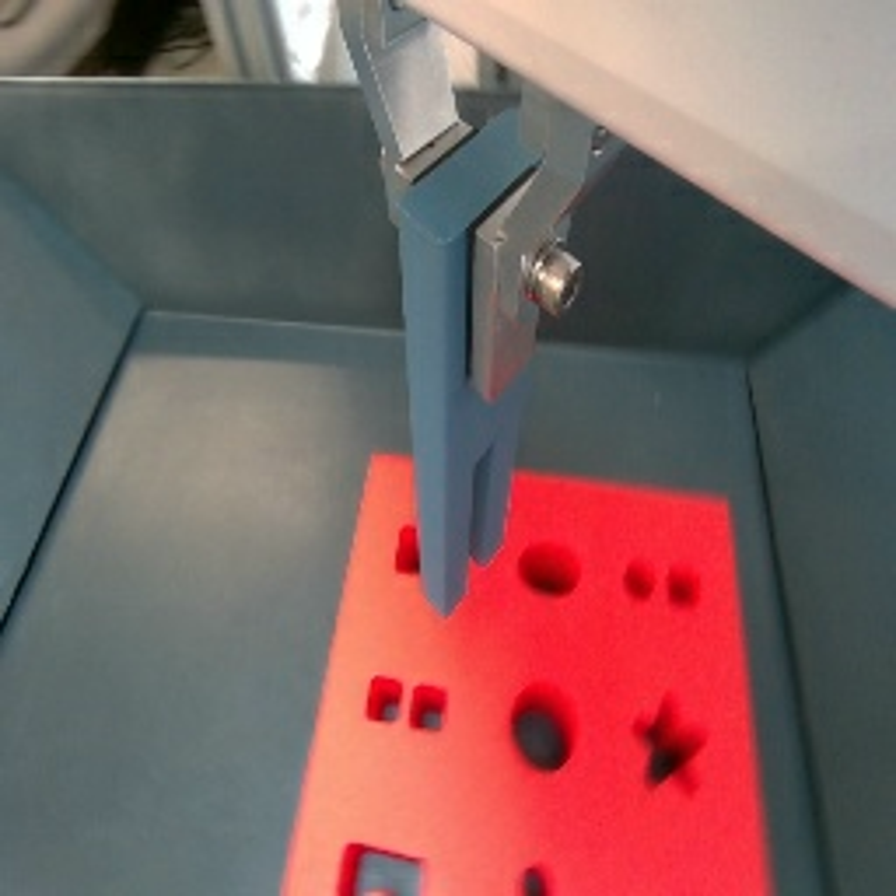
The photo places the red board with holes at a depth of 28.9 centimeters.
